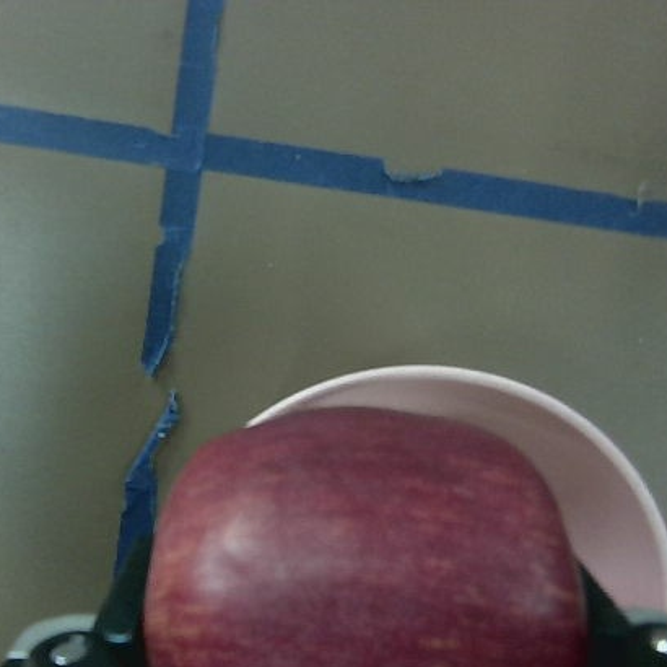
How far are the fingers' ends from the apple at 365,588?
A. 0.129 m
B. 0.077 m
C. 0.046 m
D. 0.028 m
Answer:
C
